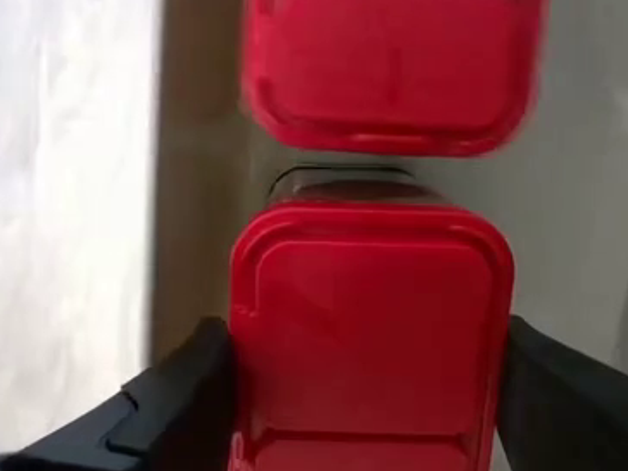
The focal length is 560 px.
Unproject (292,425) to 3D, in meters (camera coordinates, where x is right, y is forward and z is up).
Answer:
(-0.004, 0.094, -0.032)

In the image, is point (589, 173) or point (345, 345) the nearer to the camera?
point (345, 345)

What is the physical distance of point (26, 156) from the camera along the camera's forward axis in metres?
0.18

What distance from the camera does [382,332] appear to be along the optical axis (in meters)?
0.09

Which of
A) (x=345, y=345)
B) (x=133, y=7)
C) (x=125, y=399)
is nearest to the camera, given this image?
(x=125, y=399)

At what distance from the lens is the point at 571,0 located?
0.16 metres

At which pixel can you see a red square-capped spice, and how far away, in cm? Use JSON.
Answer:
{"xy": [370, 366], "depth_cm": 9.2}

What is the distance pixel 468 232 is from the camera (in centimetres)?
8.8

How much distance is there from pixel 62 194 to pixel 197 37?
0.07m

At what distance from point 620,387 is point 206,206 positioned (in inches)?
5.24

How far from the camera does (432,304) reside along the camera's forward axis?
0.295 ft

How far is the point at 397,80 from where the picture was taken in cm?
8.6

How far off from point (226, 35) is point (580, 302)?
14.0 cm

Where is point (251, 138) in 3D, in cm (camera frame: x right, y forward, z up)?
(-2.0, 17.4, 3.0)

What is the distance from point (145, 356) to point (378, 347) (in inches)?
4.80

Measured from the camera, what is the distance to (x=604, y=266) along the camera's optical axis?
0.18m

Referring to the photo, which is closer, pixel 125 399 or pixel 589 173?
pixel 125 399

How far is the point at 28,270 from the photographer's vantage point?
7.28 inches
